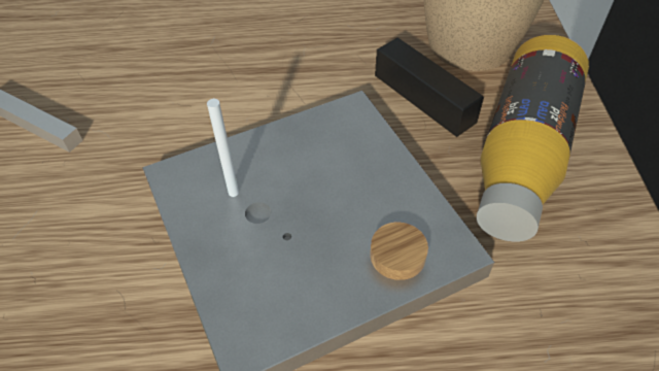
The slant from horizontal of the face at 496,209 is 90°.
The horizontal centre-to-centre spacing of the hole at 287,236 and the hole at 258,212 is 0.022 m.
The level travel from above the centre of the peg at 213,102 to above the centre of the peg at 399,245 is 0.094 m.
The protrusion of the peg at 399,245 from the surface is 0.009 m.
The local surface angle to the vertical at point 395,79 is 0°.
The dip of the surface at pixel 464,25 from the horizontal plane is 82°.
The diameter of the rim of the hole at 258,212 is 0.014 m.
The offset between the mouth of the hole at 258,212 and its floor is 0.004 m.
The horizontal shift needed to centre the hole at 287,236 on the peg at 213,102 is 0.041 m.
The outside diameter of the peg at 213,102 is 0.006 m.
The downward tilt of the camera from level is 52°.
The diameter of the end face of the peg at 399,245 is 0.028 m.
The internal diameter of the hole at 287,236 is 0.005 m.
